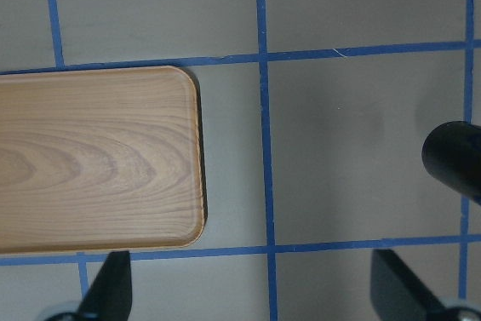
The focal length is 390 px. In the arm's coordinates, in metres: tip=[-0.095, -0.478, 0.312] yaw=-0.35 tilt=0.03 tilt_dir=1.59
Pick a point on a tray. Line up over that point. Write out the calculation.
Tray: pixel (68, 161)
Going straight down, the gripper lands at: (233, 142)
Gap right in the image ~ -0.204 m
Gap up in the image ~ -0.018 m
Image right, in the arm's axes = (cos(yaw), sin(yaw)) = (cos(-0.35), sin(-0.35)) = (0.939, -0.343)
Image up, in the arm's axes = (-sin(yaw), cos(yaw)) = (0.343, 0.939)
Move = gap right * image right + gap up * image up = -0.204 * (0.939, -0.343) + (-0.018) * (0.343, 0.939) = (-0.198, 0.053) m
Goal = tip + move = (-0.095, -0.478) + (-0.198, 0.053) = (-0.293, -0.425) m
Length of the move = sqrt((-0.198)**2 + 0.053**2) = 0.205 m
Lined up before the move (within 0.02 m)? 0.205 >= 0.02, so no
